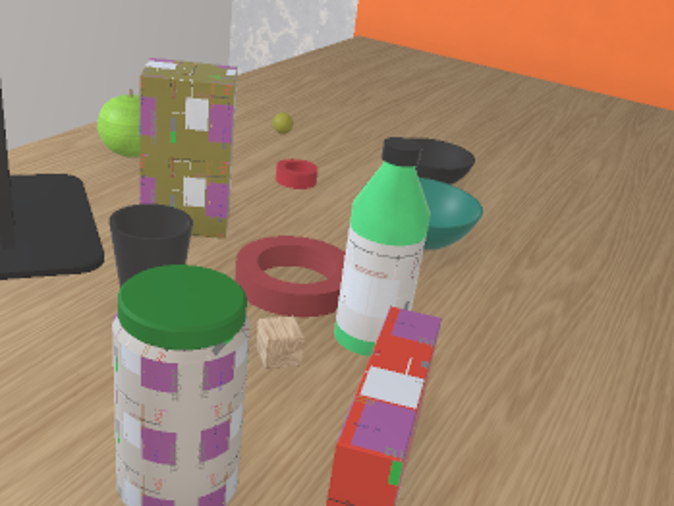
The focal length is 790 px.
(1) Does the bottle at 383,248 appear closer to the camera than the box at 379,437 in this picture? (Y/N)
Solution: N
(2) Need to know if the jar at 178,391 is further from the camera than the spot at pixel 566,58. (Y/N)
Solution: N
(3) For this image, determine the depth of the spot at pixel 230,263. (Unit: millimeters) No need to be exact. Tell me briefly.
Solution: Depth: 786 millimeters.
